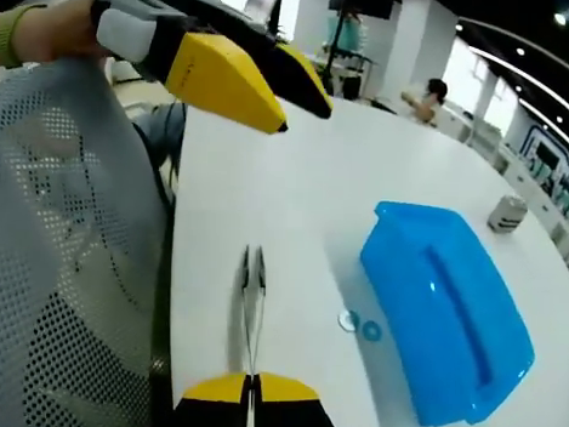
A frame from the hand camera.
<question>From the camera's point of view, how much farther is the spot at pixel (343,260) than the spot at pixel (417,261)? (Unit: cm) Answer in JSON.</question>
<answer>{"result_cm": 6.2}</answer>
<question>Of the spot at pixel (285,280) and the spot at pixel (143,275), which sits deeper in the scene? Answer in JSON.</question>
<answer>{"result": "spot at pixel (285,280)"}</answer>
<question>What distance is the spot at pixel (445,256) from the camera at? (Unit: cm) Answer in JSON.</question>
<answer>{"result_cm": 22.6}</answer>
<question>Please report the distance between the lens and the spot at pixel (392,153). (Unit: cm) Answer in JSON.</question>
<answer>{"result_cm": 44.2}</answer>
